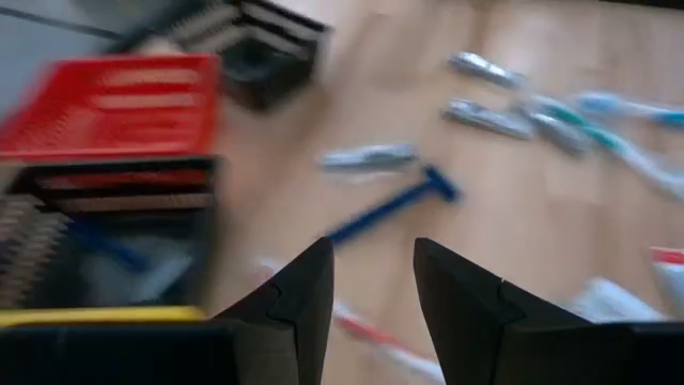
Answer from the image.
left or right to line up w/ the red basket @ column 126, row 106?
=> left
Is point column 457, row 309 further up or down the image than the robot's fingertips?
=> down
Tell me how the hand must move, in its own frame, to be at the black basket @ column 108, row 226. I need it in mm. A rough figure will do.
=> left 198, down 60, forward 150
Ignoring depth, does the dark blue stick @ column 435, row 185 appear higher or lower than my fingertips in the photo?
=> higher
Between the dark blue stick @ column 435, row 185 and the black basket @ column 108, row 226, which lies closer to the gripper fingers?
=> dark blue stick
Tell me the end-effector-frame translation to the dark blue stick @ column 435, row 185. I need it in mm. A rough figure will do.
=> right 62, down 32, forward 168
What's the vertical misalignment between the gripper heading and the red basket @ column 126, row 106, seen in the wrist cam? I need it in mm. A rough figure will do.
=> up 23
